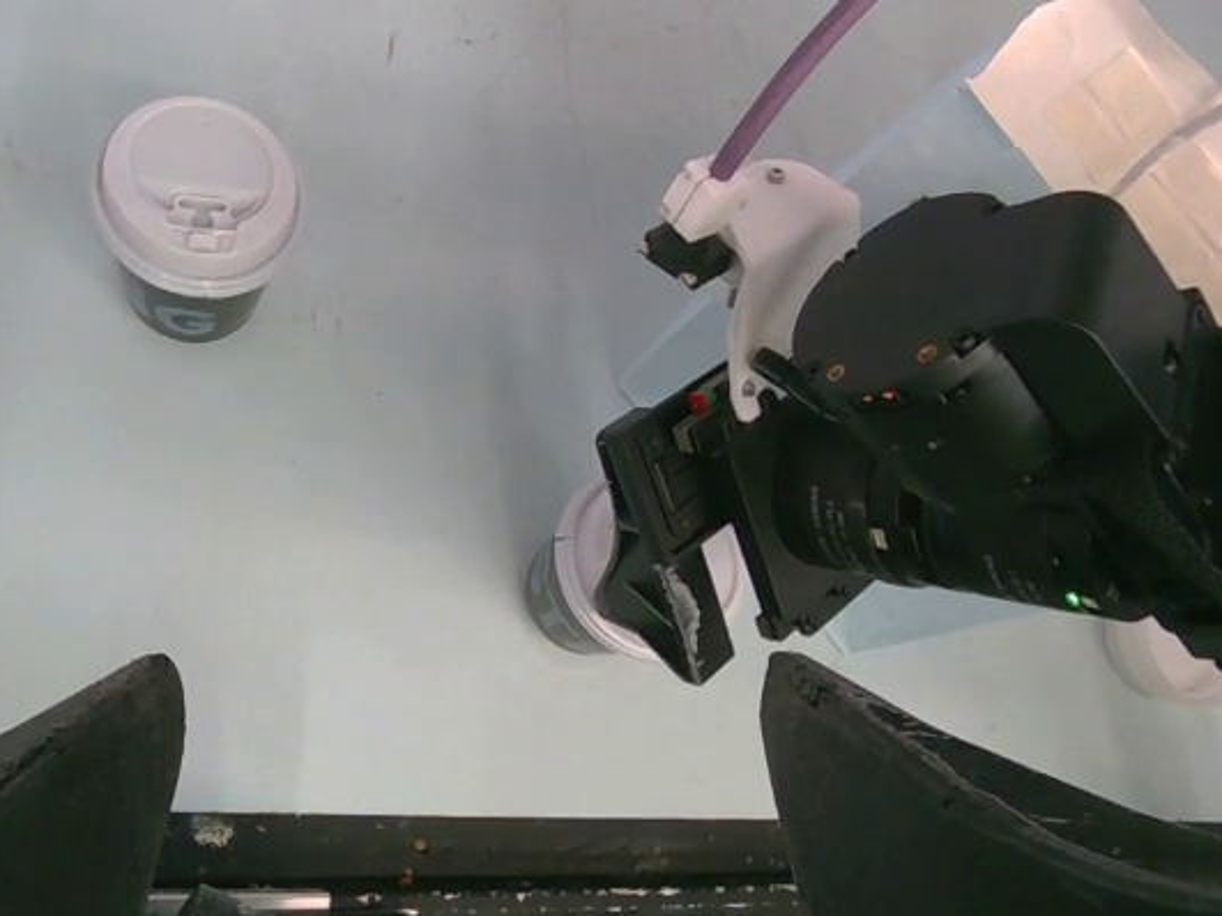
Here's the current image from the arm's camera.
50mm wide hole, the white lid at (194, 171) pass or not
Return a boolean.
Answer:
False
What distance separates the white lid at (194, 171) from the camera? Report lengths in millimetres. A rough figure will do. Just the number.
Answer:
410
